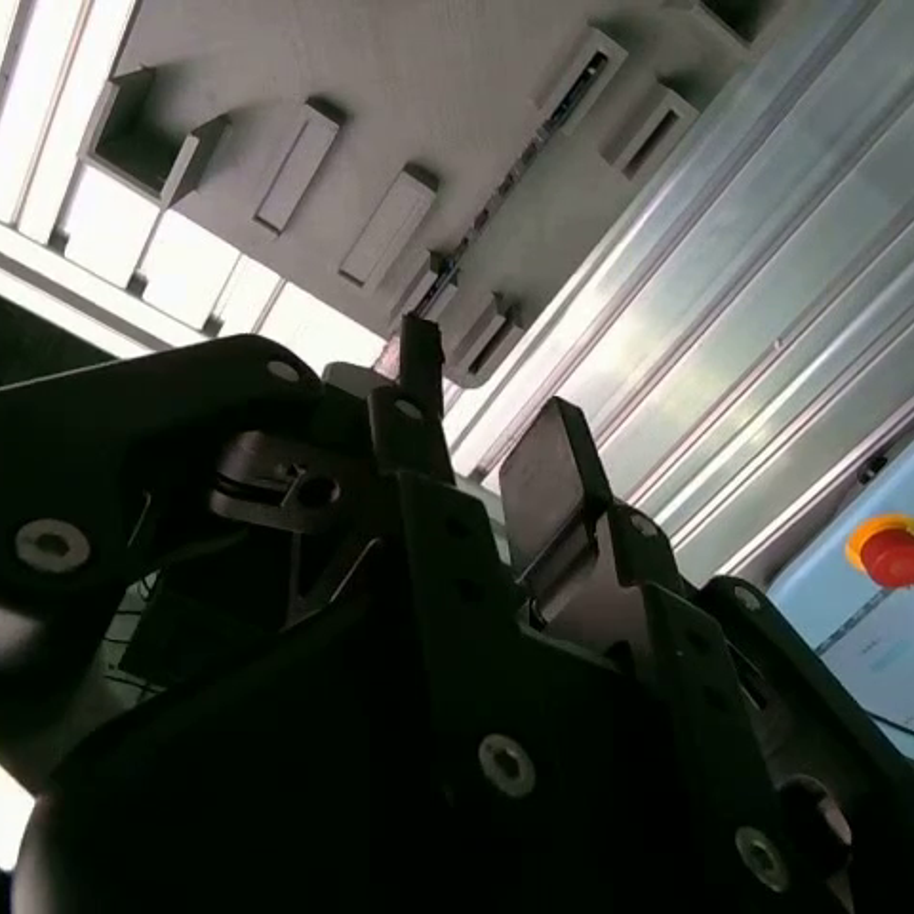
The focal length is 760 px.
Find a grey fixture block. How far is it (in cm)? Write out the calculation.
Position in the image: (305, 147)
Opposite edges: (263, 226), (326, 109)
Apparent size = √((326 − 263)² + (226 − 109)²) = 133 px
Real size ≈ 5.6 cm
Distance from the camera = focal length × real size / apparent size = 760 × 5.6 / 133 = 32.0 cm
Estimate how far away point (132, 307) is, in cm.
37.0
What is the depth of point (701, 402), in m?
0.383
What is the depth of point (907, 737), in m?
0.465
